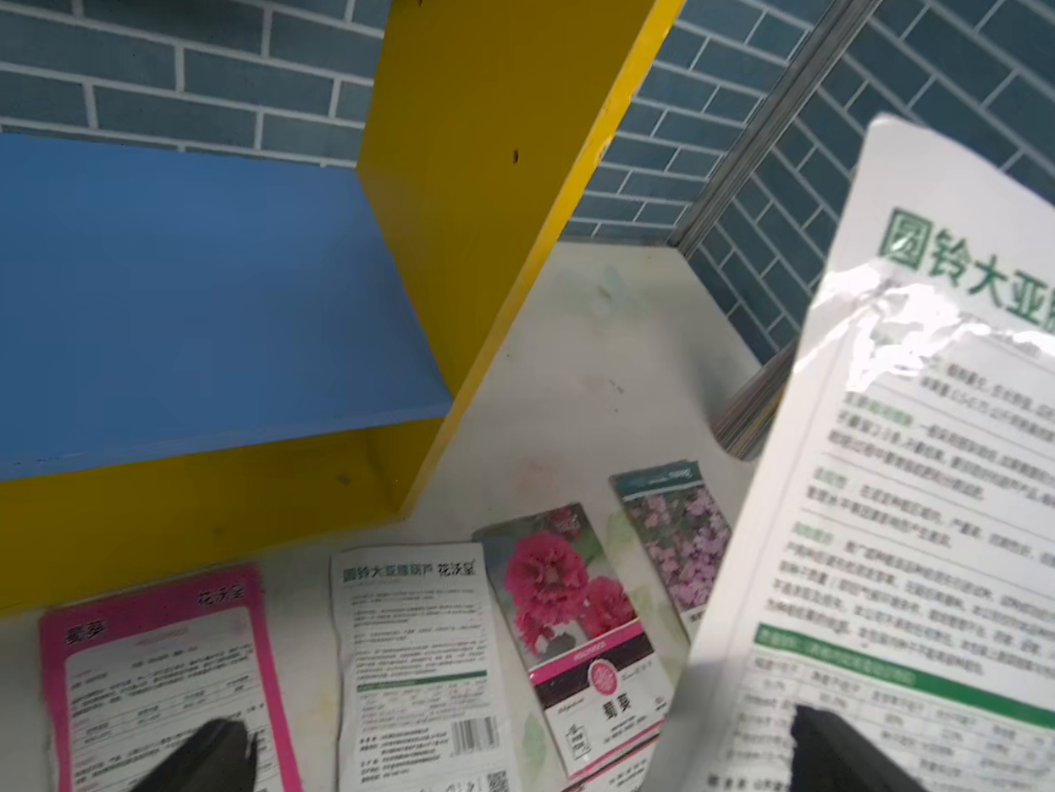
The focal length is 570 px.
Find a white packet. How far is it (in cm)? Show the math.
Pixel: (427, 747)
Edges: (342, 708), (502, 696)
Span in pixels = √((502 - 342)² + (708 - 696)²) = 160 px
True span ≈ 10.6 cm
Distance = focal length × true span / span in pixels = 570 × 10.6 / 160 = 37.8 cm
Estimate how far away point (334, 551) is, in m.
0.399
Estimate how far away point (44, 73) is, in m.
0.423
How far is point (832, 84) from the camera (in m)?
0.717
